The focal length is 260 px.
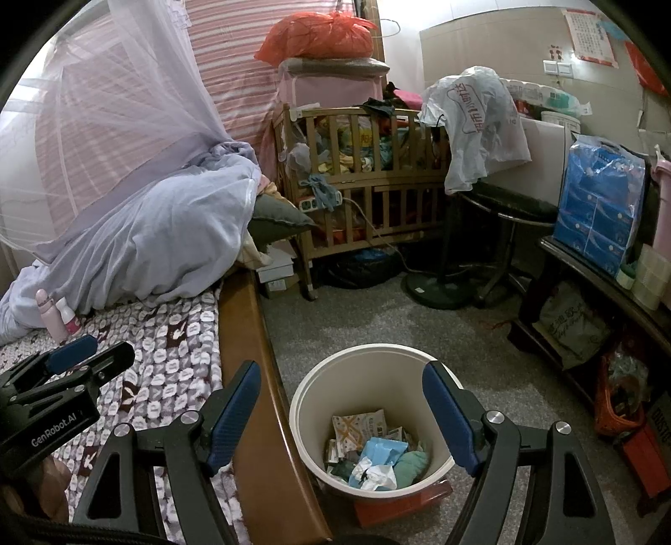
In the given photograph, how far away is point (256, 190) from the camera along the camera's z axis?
0.485m

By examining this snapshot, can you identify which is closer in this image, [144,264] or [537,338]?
[144,264]

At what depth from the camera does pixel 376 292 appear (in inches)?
47.56

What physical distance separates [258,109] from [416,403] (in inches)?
64.45

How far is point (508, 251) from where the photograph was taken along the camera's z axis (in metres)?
1.006

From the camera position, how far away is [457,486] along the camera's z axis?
0.489m

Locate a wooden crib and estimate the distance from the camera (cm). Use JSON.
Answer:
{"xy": [369, 175], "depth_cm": 97.6}

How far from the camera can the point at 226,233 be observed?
0.420 meters

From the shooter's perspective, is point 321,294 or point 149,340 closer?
point 149,340

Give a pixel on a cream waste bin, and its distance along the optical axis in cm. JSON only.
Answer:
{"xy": [310, 390], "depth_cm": 39.8}

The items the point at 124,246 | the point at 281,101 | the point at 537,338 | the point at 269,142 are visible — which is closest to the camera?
the point at 124,246

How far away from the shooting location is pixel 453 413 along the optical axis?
0.260 ft

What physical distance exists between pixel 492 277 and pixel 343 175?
0.810m

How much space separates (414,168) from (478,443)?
1162 millimetres

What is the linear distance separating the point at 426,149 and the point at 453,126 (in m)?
0.324

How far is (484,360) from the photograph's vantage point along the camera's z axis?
32.17 inches

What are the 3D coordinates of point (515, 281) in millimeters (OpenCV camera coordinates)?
(839, -74, 1017)

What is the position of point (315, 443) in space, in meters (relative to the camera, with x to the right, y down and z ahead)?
(-0.041, 0.274, 0.428)

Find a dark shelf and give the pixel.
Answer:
(587, 284)

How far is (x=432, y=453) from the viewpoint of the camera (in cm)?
39.7
